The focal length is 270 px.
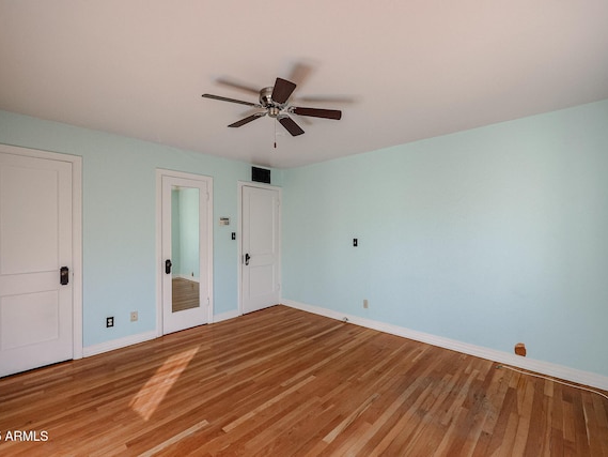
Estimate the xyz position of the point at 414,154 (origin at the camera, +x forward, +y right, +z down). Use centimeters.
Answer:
(343, 141, -94)

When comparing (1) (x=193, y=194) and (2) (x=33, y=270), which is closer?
(2) (x=33, y=270)

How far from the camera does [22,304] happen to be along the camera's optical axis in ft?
9.10

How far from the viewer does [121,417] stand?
2.07m

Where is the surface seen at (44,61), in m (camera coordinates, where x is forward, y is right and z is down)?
(1.88, -1.72, -1.11)

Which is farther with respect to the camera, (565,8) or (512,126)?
(512,126)

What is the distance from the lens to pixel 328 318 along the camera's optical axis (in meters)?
4.32

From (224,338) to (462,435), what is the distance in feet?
8.92

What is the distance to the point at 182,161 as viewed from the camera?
152 inches

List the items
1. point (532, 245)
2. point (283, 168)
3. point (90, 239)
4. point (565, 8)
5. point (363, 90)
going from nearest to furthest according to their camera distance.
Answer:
point (565, 8) < point (363, 90) < point (532, 245) < point (90, 239) < point (283, 168)

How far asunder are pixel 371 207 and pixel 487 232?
1.47 meters

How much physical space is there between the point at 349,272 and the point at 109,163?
340cm

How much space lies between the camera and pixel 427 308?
3333 millimetres

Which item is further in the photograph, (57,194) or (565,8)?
(57,194)

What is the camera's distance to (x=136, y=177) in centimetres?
346

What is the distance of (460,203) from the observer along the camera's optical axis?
3.08m

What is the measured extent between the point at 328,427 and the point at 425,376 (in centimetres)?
120

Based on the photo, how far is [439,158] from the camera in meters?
3.22

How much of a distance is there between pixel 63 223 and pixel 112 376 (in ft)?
5.42

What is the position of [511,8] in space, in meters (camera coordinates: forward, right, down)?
(1.35, 1.06, -1.12)

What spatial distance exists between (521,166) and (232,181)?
12.4 ft

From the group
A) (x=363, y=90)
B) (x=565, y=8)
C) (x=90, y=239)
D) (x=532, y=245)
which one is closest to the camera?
(x=565, y=8)

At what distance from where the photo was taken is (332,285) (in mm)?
4357
